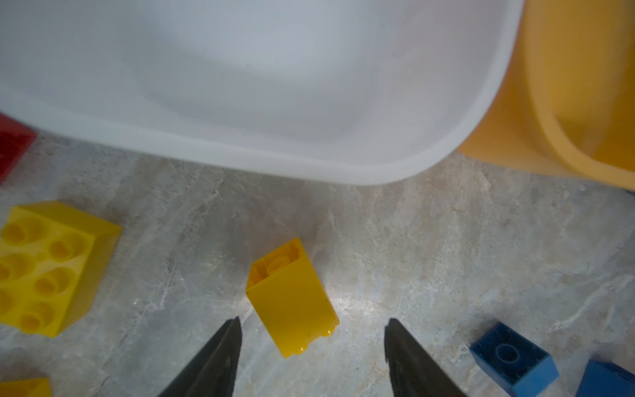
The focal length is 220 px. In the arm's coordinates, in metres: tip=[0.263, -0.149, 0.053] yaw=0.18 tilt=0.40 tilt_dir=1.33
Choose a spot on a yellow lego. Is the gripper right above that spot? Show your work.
Yellow lego: at (287, 296)
Going straight down, the gripper lands at: (305, 312)
Offset right in the image ≈ -0.009 m
Offset up in the image ≈ 0.009 m
Image right, in the arm's axes = (cos(yaw), sin(yaw)) = (cos(0.18), sin(0.18)) = (0.984, 0.179)
Image up, in the arm's axes = (-sin(yaw), cos(yaw)) = (-0.179, 0.984)
Move = offset right · image right + offset up · image up = -0.009 · (0.984, 0.179) + 0.009 · (-0.179, 0.984) = (-0.010, 0.007) m
Goal = tip + move = (0.263, -0.149) + (-0.010, 0.007) = (0.253, -0.142) m
Length of the move = √((-0.010)² + 0.007²) = 0.012 m
Lined up (within 0.02 m)? 0.012 < 0.02, so yes
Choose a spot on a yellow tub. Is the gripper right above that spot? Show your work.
Yellow tub: at (526, 135)
Going straight down, the gripper lands at: (305, 312)
Offset right in the image ≈ 0.081 m
Offset up in the image ≈ 0.076 m
Image right, in the arm's axes = (cos(yaw), sin(yaw)) = (cos(0.18), sin(0.18)) = (0.984, 0.179)
Image up, in the arm's axes = (-sin(yaw), cos(yaw)) = (-0.179, 0.984)
Move = offset right · image right + offset up · image up = 0.081 · (0.984, 0.179) + 0.076 · (-0.179, 0.984) = (0.066, 0.089) m
Goal = tip + move = (0.263, -0.149) + (0.066, 0.089) = (0.329, -0.060) m
Length of the move = √(0.066² + 0.089²) = 0.111 m
Lined up (within 0.02 m)? 0.111 ≥ 0.02, so no
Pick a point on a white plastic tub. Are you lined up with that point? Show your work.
White plastic tub: at (345, 91)
Going straight down, the gripper lands at: (305, 312)
Offset right in the image ≈ 0.026 m
Offset up in the image ≈ 0.105 m
Image right, in the arm's axes = (cos(yaw), sin(yaw)) = (cos(0.18), sin(0.18)) = (0.984, 0.179)
Image up, in the arm's axes = (-sin(yaw), cos(yaw)) = (-0.179, 0.984)
Move = offset right · image right + offset up · image up = 0.026 · (0.984, 0.179) + 0.105 · (-0.179, 0.984) = (0.007, 0.108) m
Goal = tip + move = (0.263, -0.149) + (0.007, 0.108) = (0.270, -0.041) m
Length of the move = √(0.007² + 0.108²) = 0.108 m
Lined up (within 0.02 m)? 0.108 ≥ 0.02, so no
